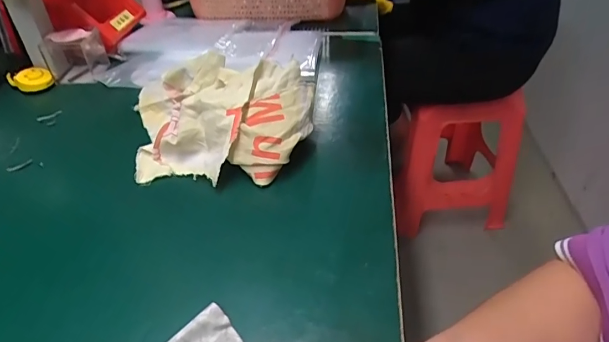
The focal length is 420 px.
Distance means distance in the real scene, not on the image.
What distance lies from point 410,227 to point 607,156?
0.798 meters

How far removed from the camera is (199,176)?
38.8 centimetres

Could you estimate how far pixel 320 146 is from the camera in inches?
16.88

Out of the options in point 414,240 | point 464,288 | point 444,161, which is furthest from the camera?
point 444,161

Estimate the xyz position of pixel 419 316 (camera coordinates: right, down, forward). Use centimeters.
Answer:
(40.4, 51.2, 148.2)

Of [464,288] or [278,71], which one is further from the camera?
[464,288]

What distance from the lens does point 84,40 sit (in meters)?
0.547

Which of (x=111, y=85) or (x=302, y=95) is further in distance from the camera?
(x=111, y=85)

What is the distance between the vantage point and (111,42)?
1.947 feet

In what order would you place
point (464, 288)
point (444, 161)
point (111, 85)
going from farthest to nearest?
point (444, 161)
point (464, 288)
point (111, 85)

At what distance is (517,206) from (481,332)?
4.188ft

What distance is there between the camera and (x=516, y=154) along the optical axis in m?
1.218

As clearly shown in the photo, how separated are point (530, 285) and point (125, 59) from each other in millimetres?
574

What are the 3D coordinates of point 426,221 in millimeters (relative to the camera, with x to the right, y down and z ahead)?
(364, 150, 1262)

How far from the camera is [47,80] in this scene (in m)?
0.549

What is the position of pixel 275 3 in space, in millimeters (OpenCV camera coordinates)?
(-49, -280, 703)

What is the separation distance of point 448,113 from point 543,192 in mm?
601

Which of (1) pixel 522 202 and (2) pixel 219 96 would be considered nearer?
(2) pixel 219 96

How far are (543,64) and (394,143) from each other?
0.397 metres

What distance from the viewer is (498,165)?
3.940 feet

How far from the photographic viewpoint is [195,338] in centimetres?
26.2

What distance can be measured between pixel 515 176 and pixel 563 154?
23.9cm

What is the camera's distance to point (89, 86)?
1.787 ft
